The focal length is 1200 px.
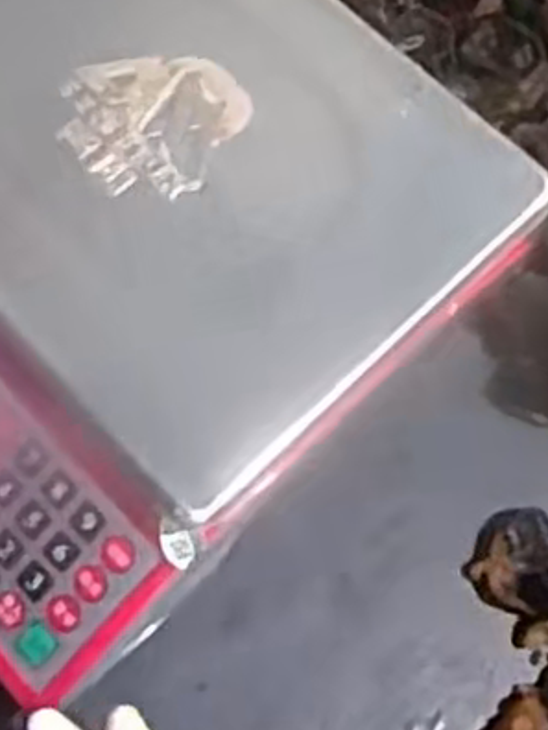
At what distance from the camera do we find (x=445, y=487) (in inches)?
23.43

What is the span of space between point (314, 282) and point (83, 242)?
0.323 ft

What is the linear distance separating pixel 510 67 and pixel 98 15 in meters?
0.222

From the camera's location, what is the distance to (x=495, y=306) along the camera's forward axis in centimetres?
61.6

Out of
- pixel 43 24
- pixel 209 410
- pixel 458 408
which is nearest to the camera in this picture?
pixel 209 410

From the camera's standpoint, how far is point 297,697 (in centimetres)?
54.9

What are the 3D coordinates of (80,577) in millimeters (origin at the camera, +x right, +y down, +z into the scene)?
(-78, 85, 489)

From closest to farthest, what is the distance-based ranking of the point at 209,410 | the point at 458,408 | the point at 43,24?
the point at 209,410
the point at 43,24
the point at 458,408

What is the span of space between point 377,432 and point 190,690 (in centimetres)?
15.4

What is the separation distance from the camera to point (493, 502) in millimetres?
589

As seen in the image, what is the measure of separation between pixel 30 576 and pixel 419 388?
223 millimetres

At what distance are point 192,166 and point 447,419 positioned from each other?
19.0 centimetres

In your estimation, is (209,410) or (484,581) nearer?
(209,410)

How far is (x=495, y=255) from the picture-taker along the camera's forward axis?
52.1cm

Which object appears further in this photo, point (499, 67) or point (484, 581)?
point (499, 67)

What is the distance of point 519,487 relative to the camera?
0.592 metres

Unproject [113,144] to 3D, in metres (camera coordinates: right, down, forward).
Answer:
(-0.069, -0.095, 0.512)

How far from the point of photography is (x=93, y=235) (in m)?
0.504

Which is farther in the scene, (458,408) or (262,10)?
(458,408)

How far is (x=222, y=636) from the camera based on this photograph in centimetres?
55.6

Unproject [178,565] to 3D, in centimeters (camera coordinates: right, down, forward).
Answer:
(-3.8, 7.7, 47.6)

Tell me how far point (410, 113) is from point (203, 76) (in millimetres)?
93

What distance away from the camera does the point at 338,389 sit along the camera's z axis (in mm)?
483
